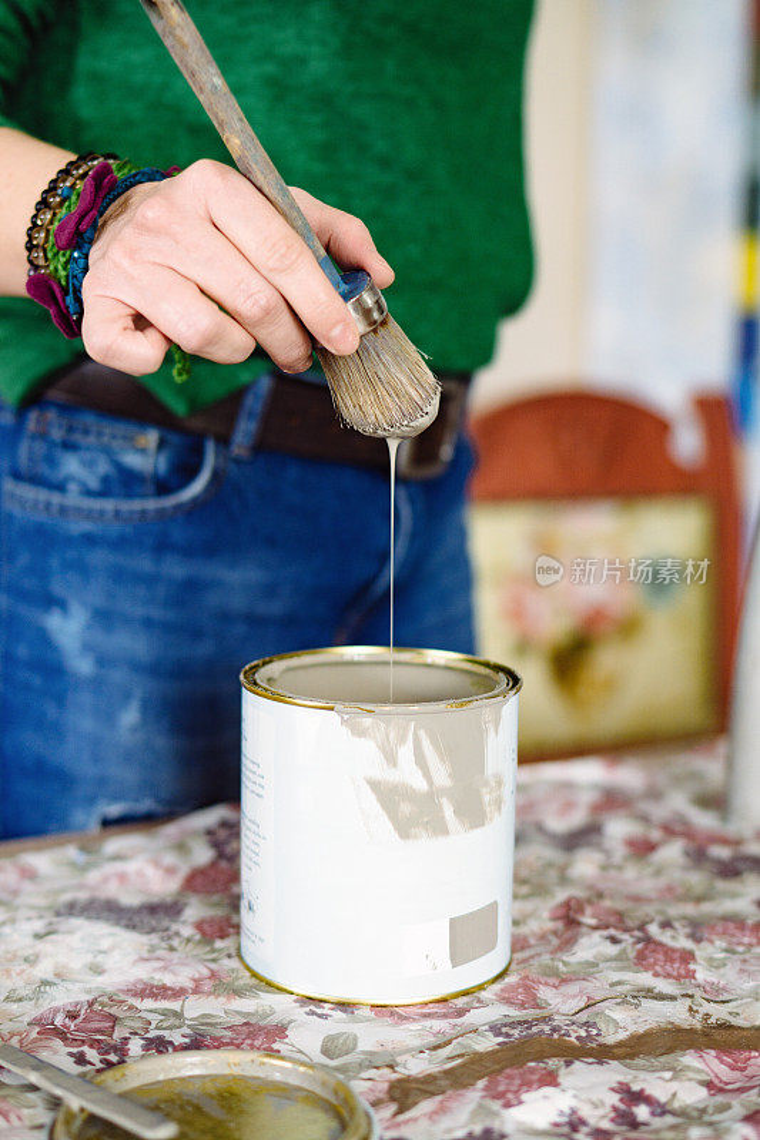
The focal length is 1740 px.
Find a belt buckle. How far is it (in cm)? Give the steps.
Position in the image: (434, 438)
Edge pixels: (411, 479), (464, 384)
Span in the image = √((464 − 411)² + (479 − 384)²) = 109 px
Real span ≈ 5.7 cm
Depth = focal length × real span ÷ span in the image = 1740 × 5.7 ÷ 109 = 91.0 cm
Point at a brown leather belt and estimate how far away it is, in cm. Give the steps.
Position in the image: (280, 418)
Edge pixels: (44, 388), (455, 443)
Span in the image = √((455 − 44)² + (443 − 388)²) = 415 px
Real span ≈ 20.4 cm
Depth = focal length × real span ÷ span in the image = 1740 × 20.4 ÷ 415 = 85.5 cm
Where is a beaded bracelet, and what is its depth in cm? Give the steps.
Position in the image: (77, 237)
Edge pixels: (69, 337), (89, 154)
Span in the image = √((89 − 69)² + (337 − 154)²) = 184 px
Real span ≈ 7.3 cm
Depth = focal length × real span ÷ span in the image = 1740 × 7.3 ÷ 184 = 69.0 cm
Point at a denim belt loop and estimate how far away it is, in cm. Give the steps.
Position in the image: (251, 416)
Edge pixels: (237, 458), (265, 372)
Span in the image = √((265 − 237)² + (458 − 372)²) = 90 px
Real span ≈ 4.4 cm
Depth = focal length × real span ÷ span in the image = 1740 × 4.4 ÷ 90 = 85.1 cm
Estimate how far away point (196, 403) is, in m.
0.830
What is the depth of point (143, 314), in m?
0.648
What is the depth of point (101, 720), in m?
0.859
